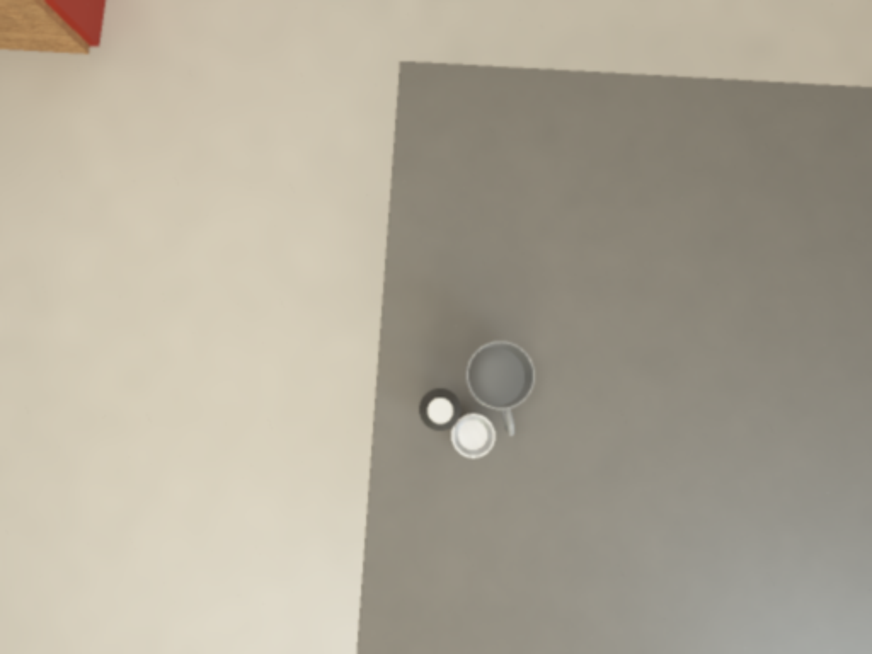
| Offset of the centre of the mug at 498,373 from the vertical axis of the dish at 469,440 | 3.7in |
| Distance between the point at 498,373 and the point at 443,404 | 7.0in |
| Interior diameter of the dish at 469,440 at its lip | 2.3in |
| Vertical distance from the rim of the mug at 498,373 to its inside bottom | 2.8in |
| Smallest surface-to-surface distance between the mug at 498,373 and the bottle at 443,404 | 0.8in |
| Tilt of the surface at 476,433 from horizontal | 1° |
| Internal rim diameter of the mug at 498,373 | 3.5in |
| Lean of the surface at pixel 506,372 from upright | 90° |
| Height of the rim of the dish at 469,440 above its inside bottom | 0.5in |
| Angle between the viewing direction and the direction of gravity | 7° |
